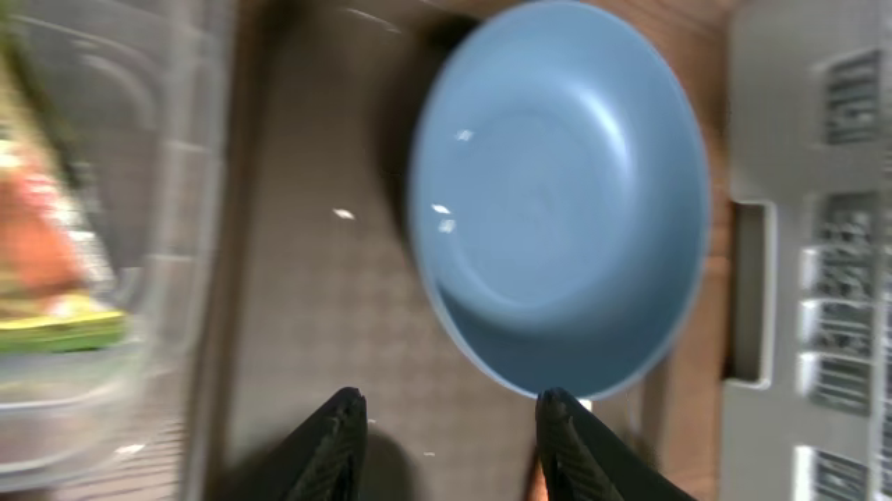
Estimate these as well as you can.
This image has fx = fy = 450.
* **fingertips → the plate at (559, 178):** 0.213 meters
